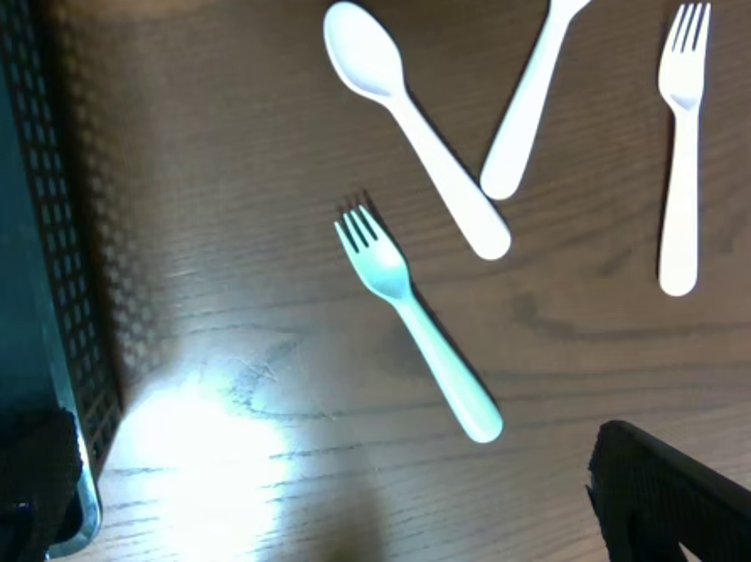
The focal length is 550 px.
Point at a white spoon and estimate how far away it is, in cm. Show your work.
Position in the image: (362, 51)
Opposite edges: (332, 8), (498, 257)
Apparent span = √((498 - 332)² + (257 - 8)²) = 299 px
Real span ≈ 15.9 cm
Distance = focal length · real span / apparent span = 550 · 15.9 / 299 = 29.2 cm
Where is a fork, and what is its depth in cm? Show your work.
Position in the image: (378, 261)
Opposite edges: (346, 212), (491, 439)
Apparent span = √((491 - 346)² + (439 - 212)²) = 269 px
Real span ≈ 15.8 cm
Distance = focal length · real span / apparent span = 550 · 15.8 / 269 = 32.3 cm
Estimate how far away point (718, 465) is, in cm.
33.9
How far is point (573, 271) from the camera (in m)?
0.314
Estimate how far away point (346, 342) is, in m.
0.310
